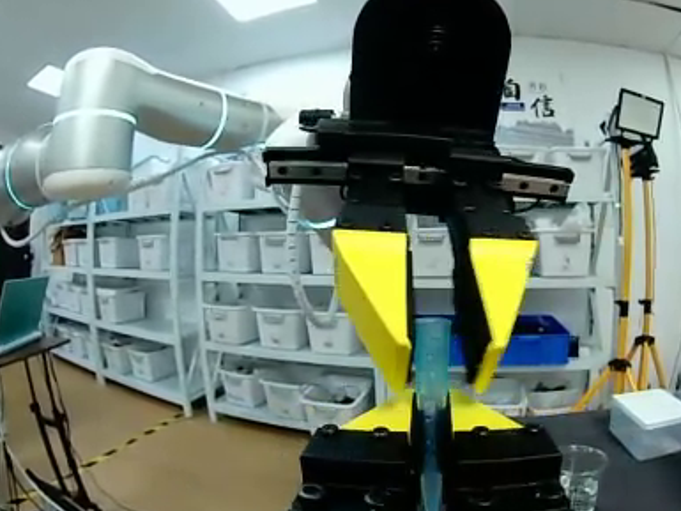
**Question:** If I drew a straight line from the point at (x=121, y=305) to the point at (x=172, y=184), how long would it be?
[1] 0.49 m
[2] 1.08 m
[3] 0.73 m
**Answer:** 2

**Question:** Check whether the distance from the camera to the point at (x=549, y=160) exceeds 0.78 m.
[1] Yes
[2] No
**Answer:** 1

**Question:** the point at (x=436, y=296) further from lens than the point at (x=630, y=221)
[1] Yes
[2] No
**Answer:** 1

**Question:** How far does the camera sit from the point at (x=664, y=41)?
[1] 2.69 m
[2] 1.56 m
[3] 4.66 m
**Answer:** 2

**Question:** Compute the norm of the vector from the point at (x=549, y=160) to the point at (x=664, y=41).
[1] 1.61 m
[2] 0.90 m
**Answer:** 1

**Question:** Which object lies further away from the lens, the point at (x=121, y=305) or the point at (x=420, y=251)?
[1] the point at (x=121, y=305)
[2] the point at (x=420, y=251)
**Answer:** 1

